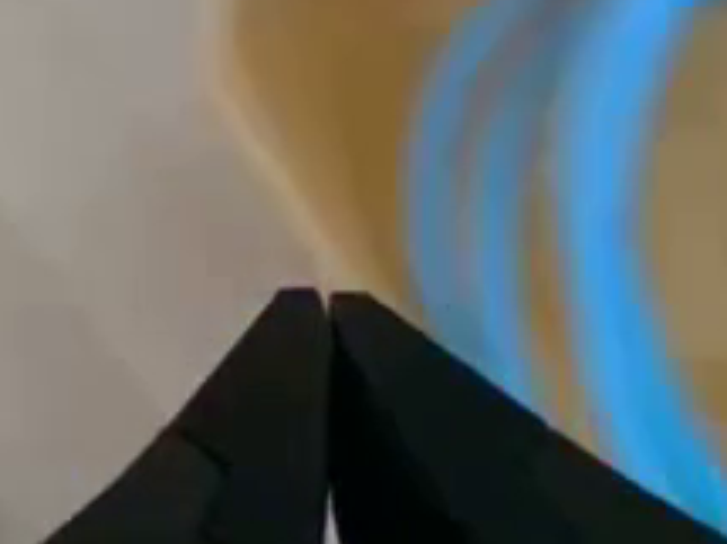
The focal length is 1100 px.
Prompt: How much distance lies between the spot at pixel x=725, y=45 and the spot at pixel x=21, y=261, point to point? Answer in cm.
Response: about 15.4 cm

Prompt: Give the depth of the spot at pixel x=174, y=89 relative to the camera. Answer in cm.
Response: about 23.0 cm

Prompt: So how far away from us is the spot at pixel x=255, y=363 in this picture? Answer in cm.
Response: about 8.7 cm

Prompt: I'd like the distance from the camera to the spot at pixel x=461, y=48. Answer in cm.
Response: about 22.7 cm

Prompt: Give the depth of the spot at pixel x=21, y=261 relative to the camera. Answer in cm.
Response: about 23.7 cm

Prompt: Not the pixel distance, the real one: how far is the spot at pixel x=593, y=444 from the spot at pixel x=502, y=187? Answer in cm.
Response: about 5.5 cm

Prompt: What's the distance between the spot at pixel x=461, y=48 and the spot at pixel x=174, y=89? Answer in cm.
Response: about 6.1 cm

